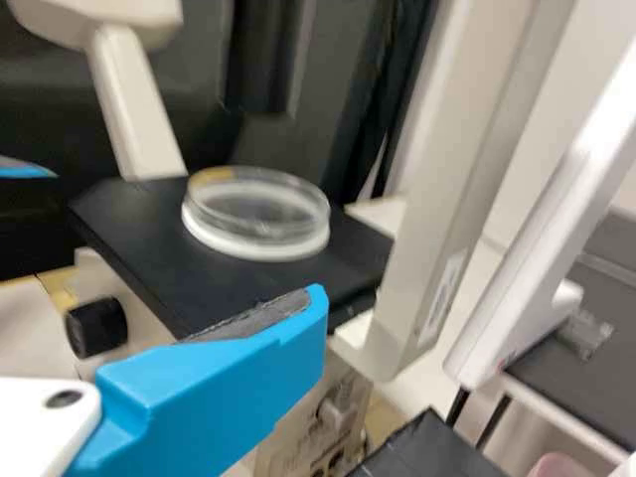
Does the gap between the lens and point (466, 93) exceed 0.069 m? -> yes
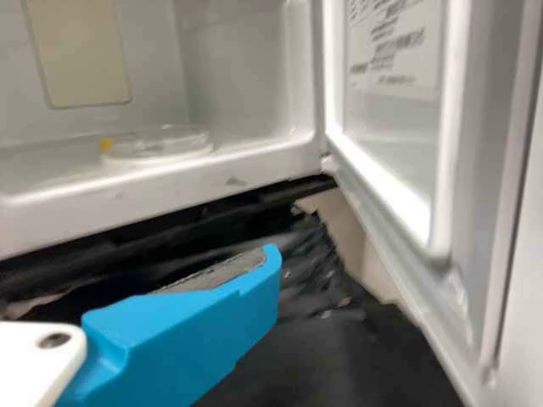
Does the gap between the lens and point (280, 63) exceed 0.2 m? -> yes
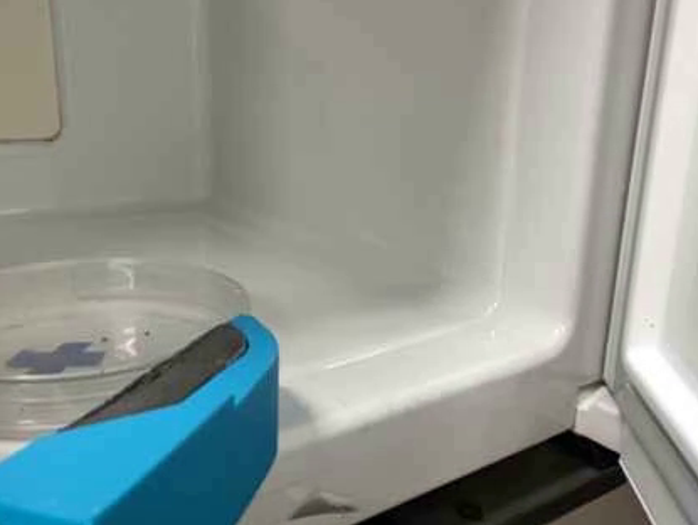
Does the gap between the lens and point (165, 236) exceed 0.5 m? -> no
